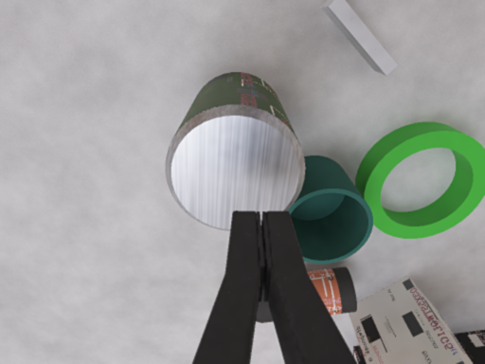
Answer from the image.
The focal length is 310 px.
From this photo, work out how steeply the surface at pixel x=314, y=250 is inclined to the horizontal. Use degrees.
approximately 90 deg
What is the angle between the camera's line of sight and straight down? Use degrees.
approximately 28 deg
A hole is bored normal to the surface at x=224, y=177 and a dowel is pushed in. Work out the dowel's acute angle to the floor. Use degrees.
approximately 90 deg
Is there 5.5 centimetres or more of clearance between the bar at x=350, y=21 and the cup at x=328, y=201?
yes
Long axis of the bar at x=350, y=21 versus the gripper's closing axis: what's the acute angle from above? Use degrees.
approximately 42 deg
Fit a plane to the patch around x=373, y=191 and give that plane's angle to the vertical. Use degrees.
approximately 90 deg
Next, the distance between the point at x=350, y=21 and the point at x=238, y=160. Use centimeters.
approximately 12.9 centimetres
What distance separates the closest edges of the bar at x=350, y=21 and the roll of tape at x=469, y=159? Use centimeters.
approximately 5.5 centimetres
